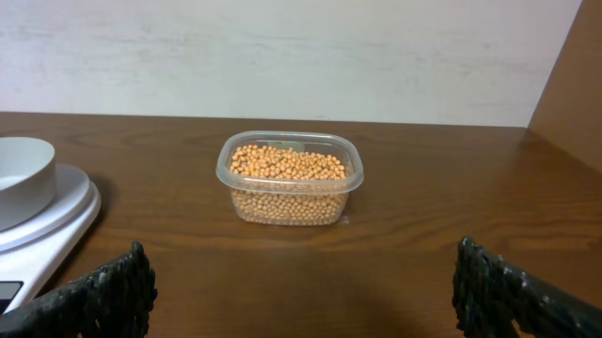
Are my fingertips within 600 mm of the scale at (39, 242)?
yes
How far in front of the end effector tip, along its axis, is the bowl at (28, 176) in millimetres?
162 mm more.
How far do I need to slide sideways to line up with the bowl at (28, 176) in millimetres?
Should be 236 mm to the left.
